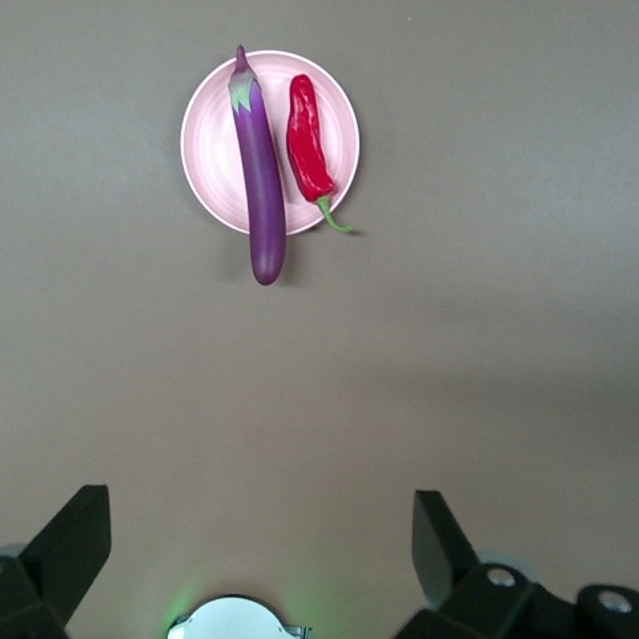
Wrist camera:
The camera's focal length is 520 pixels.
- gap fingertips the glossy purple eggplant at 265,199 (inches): 17.0
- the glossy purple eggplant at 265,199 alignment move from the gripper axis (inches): left: 0.8; up: 6.4
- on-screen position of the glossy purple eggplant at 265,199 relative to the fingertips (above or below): above
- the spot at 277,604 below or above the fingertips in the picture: below
